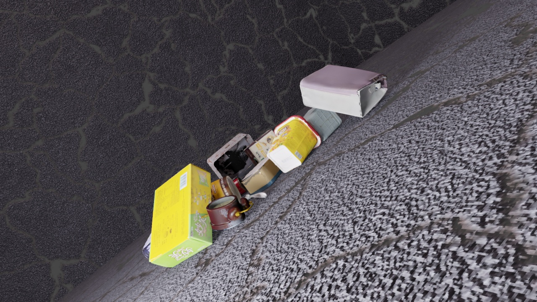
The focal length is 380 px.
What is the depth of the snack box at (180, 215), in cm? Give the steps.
Edge pixels: (186, 165), (179, 263)
True span: about 24.4 cm
Apparent span = sqrt((186 - 179)^2 + (263 - 165)^2) = 98 px
Depth = focal length * true span / apparent span = 380 * 24.4 / 98 = 94.6 cm
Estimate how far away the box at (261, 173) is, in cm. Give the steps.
Edge pixels: (247, 190), (275, 165)
True span: about 11.0 cm
Apparent span = sqrt((275 - 247)^2 + (190 - 165)^2) = 38 px
Depth = focal length * true span / apparent span = 380 * 11.0 / 38 = 110.0 cm
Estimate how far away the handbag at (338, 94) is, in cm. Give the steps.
Edge pixels: (301, 80), (382, 97)
True span: about 23.1 cm
Apparent span = sqrt((382 - 301)^2 + (97 - 80)^2) = 83 px
Depth = focal length * true span / apparent span = 380 * 23.1 / 83 = 105.8 cm
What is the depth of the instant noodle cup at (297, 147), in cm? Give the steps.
Edge pixels: (309, 124), (272, 161)
True span: about 14.5 cm
Apparent span = sqrt((309 - 272)^2 + (161 - 124)^2) = 52 px
Depth = focal length * true span / apparent span = 380 * 14.5 / 52 = 106.0 cm
